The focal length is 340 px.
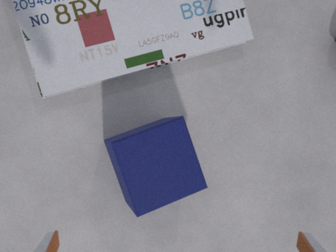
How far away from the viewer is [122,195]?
0.800ft

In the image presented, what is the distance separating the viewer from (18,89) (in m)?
0.225

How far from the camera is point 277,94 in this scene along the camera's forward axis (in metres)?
0.279

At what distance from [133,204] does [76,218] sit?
0.194ft

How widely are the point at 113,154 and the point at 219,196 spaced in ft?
0.330

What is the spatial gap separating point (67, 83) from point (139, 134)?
0.063 m

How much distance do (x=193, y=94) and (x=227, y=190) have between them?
79 millimetres

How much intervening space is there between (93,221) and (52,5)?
14.8 centimetres

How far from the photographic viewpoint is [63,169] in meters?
0.233

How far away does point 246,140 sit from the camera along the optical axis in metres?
0.271

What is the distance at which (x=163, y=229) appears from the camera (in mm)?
252

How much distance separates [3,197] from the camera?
0.222 meters

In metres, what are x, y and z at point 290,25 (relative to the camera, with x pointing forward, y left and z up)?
(0.282, -0.098, 0.081)

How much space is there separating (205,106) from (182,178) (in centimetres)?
7.4

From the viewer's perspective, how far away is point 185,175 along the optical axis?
20.8cm

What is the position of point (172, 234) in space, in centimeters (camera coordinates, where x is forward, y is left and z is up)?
(25.4, -0.3, -8.0)

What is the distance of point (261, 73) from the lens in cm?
27.5

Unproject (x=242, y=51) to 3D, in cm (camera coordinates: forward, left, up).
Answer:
(27.0, -5.7, 5.8)
